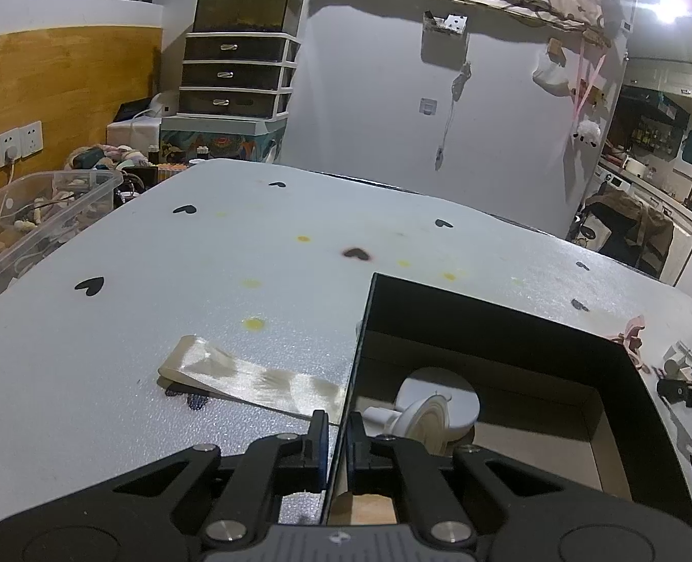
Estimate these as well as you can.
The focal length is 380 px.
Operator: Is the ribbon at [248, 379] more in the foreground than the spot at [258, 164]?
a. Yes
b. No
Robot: a. Yes
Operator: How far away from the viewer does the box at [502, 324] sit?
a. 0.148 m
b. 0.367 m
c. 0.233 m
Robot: c. 0.233 m
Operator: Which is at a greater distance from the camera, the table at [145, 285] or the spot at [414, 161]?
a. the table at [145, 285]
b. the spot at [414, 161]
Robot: b. the spot at [414, 161]
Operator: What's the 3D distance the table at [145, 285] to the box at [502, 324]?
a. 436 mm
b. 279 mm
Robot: b. 279 mm
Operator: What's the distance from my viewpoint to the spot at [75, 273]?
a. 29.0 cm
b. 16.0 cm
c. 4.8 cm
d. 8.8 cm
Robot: a. 29.0 cm
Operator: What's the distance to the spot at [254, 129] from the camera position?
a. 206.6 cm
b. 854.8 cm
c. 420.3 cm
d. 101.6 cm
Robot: d. 101.6 cm
